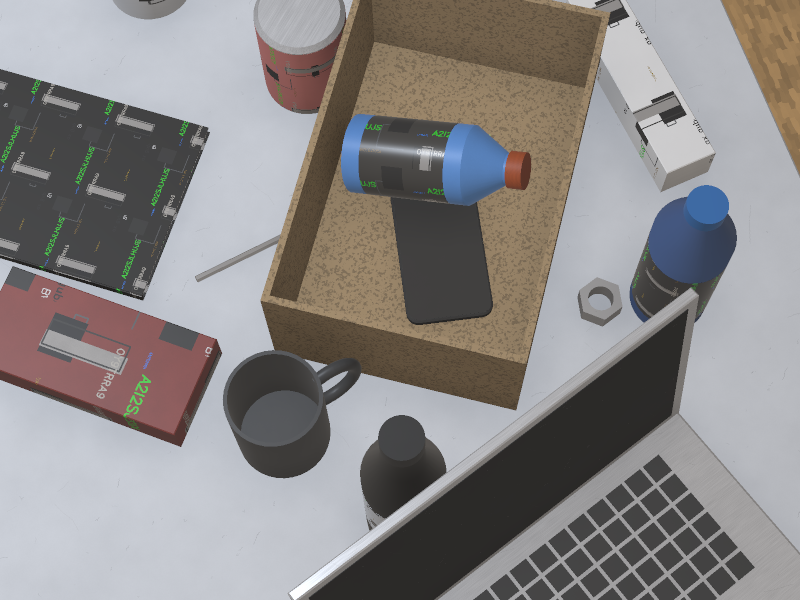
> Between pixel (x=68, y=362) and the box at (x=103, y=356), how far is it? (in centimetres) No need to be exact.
Approx. 3cm.
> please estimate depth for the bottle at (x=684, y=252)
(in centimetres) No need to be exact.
Approx. 109cm.
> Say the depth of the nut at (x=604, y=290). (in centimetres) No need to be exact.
Approx. 122cm.
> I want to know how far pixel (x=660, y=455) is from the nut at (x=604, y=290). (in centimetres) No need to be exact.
Approx. 14cm.
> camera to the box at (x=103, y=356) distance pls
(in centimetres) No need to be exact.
Approx. 118cm.
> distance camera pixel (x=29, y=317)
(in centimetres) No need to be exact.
Approx. 119cm.
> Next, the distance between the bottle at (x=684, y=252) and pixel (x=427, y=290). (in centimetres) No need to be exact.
Approx. 23cm.
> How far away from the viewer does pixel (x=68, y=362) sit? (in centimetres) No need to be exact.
Approx. 118cm.
